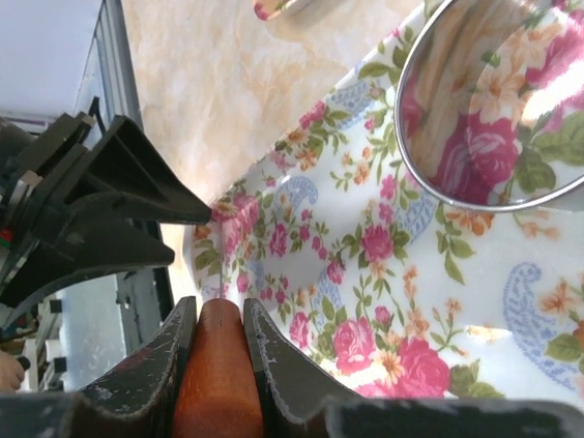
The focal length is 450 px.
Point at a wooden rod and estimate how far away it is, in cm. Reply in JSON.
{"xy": [215, 408], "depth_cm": 7.2}
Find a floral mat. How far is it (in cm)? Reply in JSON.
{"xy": [376, 253], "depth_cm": 20.3}
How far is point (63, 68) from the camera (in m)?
0.734
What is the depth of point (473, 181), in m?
0.163
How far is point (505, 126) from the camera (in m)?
0.153
